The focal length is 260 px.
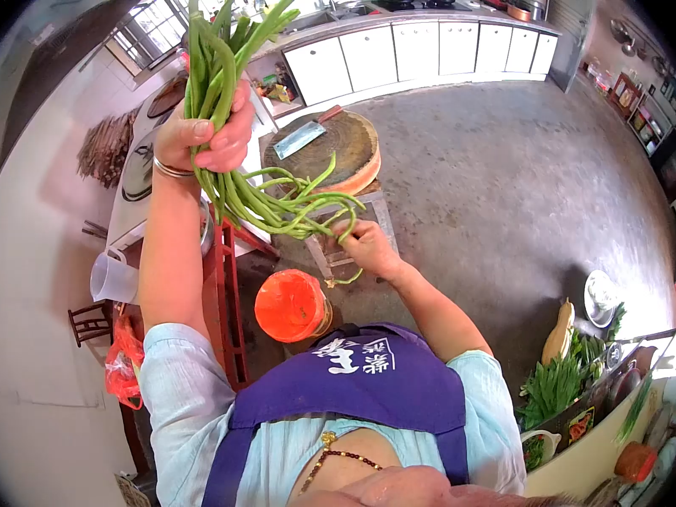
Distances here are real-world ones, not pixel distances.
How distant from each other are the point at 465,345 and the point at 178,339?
0.395 metres

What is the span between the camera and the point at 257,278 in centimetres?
170.7

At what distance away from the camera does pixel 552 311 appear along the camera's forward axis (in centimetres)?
112.5

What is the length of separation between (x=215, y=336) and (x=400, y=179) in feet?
4.608

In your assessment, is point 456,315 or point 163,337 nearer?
point 163,337

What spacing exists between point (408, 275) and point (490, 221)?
1.318 metres

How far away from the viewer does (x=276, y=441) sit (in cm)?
18.5

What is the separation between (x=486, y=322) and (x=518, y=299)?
256 millimetres

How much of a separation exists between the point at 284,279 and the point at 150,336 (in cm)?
91.8

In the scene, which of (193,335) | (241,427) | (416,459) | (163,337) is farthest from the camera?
(193,335)

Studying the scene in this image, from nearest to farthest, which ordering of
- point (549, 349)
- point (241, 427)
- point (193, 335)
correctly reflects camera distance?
point (241, 427) < point (193, 335) < point (549, 349)

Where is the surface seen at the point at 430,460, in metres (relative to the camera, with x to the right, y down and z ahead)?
(0.082, 0.175, 0.159)

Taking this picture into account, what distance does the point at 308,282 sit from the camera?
3.670 feet

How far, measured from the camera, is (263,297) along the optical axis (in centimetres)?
116.0

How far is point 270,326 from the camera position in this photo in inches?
44.94

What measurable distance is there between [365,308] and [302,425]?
4.026ft

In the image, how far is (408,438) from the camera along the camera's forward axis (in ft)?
0.596

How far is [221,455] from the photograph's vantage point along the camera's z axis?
0.161 m

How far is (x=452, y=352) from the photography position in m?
0.355

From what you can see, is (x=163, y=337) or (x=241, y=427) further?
(x=163, y=337)

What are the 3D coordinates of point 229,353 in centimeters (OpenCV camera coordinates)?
(-39.8, 36.6, 84.5)

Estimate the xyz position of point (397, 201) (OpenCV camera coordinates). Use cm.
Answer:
(36.4, -32.2, 155.7)

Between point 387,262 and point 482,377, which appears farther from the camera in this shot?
point 387,262
